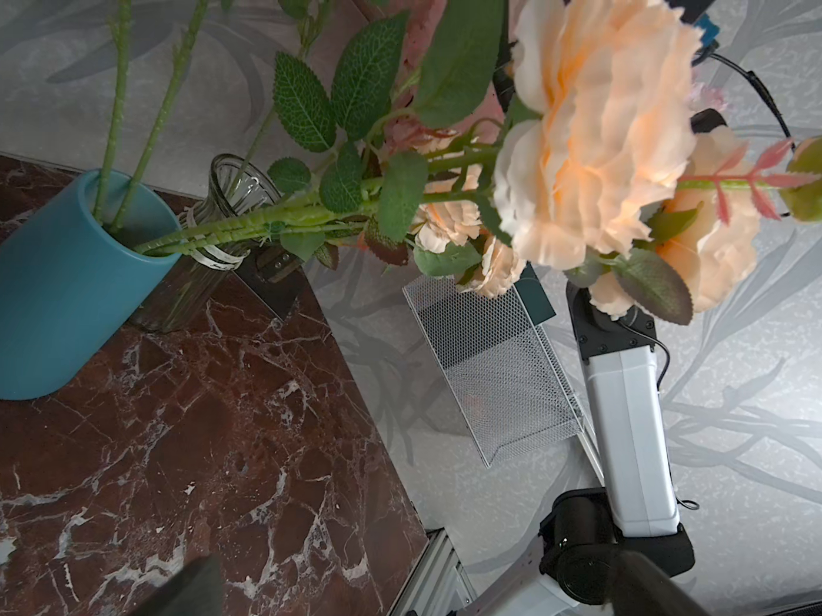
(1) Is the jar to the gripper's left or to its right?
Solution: left
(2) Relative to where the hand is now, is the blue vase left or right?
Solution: left
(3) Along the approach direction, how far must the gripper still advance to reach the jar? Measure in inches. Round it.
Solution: 14 in
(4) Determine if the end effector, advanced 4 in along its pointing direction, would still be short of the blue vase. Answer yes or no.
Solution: yes
